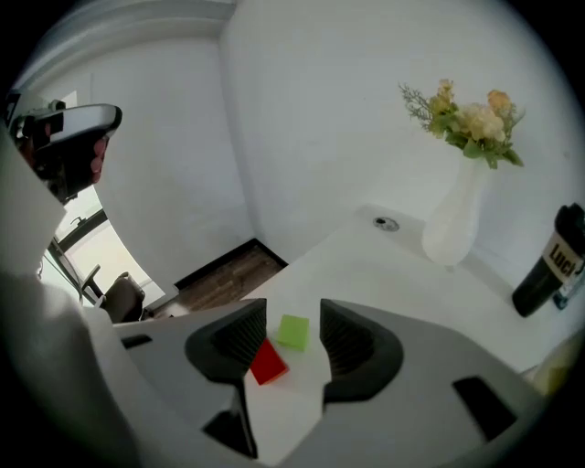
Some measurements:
viewer distance to the green block at (292,333): 12.5 centimetres
the surface at (370,296) z distance from camera: 17.5 centimetres
camera-to-surface at (381,242) distance: 26.1 centimetres
